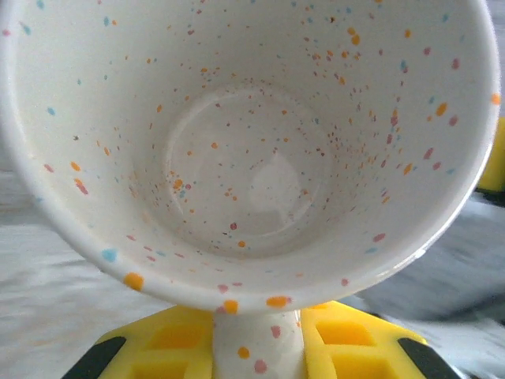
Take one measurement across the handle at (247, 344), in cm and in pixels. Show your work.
Real size ≈ 1.7 cm
Edges: (212, 345), (303, 344)
Size in the image = √((303 - 212)² + (345 - 344)²) = 91 px
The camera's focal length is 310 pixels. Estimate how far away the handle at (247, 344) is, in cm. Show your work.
Distance from the camera = focal length × real size / size in the image = 310 × 1.7 / 91 = 5.8 cm
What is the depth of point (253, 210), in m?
0.136
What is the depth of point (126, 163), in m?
0.091
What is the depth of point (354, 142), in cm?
10.8
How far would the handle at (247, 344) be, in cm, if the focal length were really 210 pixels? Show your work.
Distance from the camera = focal length × real size / size in the image = 210 × 1.7 / 91 = 3.9 cm
